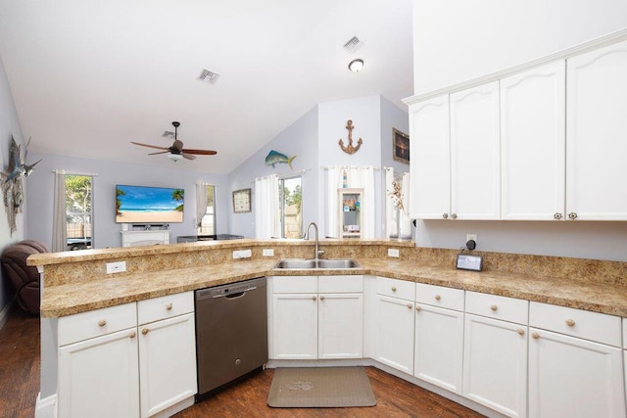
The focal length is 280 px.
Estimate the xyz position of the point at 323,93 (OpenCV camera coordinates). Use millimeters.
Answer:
(181, -2033, 4840)

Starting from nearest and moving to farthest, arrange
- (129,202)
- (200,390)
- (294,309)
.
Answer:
(200,390) < (294,309) < (129,202)

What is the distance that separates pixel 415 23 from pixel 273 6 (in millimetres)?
1545

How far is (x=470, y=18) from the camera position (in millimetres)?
2240

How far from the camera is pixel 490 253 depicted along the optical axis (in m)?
2.21

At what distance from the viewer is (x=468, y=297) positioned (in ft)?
5.91

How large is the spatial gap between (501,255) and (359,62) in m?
3.23

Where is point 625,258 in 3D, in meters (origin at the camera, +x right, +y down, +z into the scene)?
(1.96, 0.31, 1.73)

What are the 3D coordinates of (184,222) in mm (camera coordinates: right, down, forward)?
(-3452, 368, 7375)

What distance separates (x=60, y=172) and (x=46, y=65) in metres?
3.14

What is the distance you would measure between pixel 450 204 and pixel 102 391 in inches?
101

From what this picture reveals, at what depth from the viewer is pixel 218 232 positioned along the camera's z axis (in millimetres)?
7992

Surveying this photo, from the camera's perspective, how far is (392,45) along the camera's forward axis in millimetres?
3779

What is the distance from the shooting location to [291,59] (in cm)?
396

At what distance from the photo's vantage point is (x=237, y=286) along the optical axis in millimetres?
2057

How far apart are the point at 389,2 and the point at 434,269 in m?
2.95

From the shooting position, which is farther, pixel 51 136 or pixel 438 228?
pixel 51 136

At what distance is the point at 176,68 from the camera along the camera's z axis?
12.4 feet

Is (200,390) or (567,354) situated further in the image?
(200,390)

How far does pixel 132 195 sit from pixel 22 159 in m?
2.10

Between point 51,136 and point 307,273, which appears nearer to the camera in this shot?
point 307,273

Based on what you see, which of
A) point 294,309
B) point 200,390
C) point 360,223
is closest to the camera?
point 200,390

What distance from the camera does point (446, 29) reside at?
237 centimetres
